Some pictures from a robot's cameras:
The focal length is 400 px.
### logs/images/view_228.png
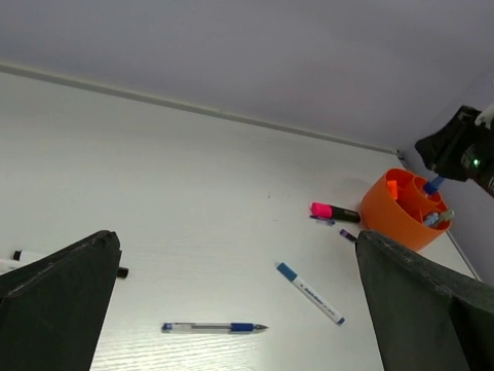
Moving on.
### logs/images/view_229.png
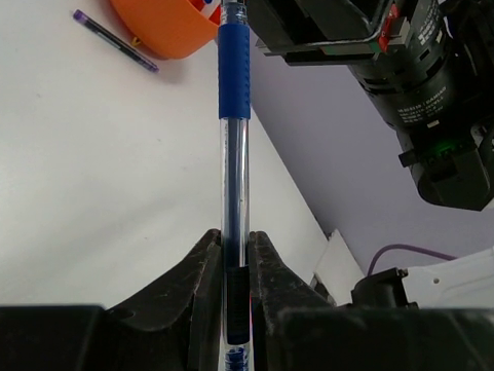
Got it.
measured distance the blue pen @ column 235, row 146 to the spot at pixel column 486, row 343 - 9.9 cm
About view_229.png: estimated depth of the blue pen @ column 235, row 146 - 12.4 cm
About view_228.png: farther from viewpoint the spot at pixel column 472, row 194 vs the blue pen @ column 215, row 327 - the spot at pixel column 472, row 194
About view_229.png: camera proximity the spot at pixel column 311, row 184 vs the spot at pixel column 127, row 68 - the spot at pixel column 127, row 68
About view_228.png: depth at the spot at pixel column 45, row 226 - 47.1 cm
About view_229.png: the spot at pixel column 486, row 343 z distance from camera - 3.1 cm
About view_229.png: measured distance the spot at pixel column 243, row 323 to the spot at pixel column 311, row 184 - 68.0 cm
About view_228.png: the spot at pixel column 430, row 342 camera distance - 8.9 cm
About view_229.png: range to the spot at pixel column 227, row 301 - 12.5 cm
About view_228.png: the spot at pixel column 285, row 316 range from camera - 53.6 cm
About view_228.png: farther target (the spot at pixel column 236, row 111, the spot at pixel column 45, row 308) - the spot at pixel column 236, row 111
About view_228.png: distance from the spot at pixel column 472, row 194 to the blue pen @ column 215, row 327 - 71.3 cm
